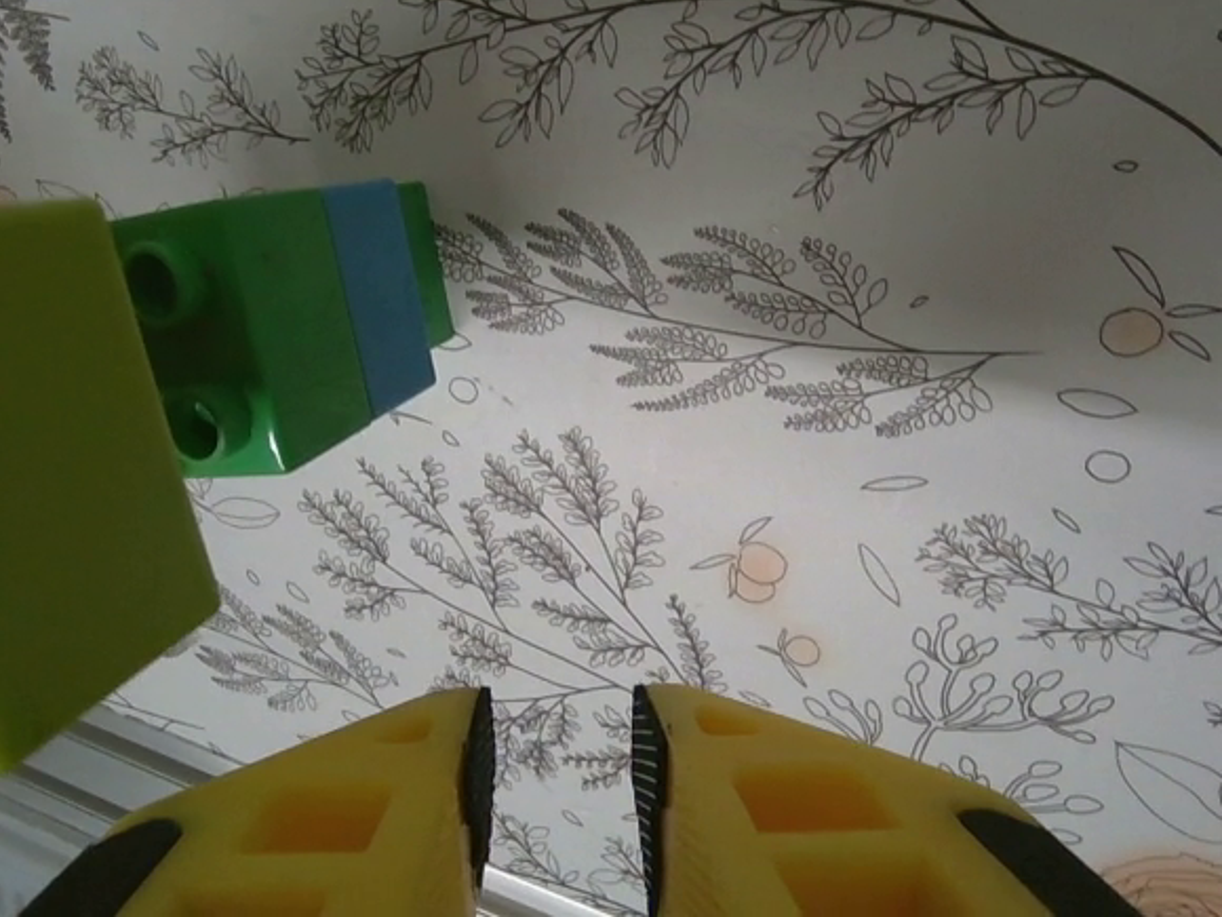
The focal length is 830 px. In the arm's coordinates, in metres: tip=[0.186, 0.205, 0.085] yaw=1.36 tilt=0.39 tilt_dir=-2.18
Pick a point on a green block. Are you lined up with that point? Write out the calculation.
Green block: pixel (232, 279)
Spot straight below the gripper: (693, 486)
Offset right in the image ≈ -0.039 m
Offset up in the image ≈ 0.049 m
Image right, in the arm's axes = (cos(yaw), sin(yaw)) = (cos(1.36), sin(1.36)) = (0.209, 0.978)
Image up, in the arm's axes = (-sin(yaw), cos(yaw)) = (-0.978, 0.209)
Move = offset right × image right + offset up × image up = -0.039 × (0.209, 0.978) + 0.049 × (-0.978, 0.209) = (-0.056, -0.028) m
Target = tip + move = (0.186, 0.205) + (-0.056, -0.028) = (0.130, 0.177) m
Distance to move = √((-0.056)² + (-0.028)²) = 0.063 m
Lined up (within 0.02 m)? 0.063 ≥ 0.02, so no
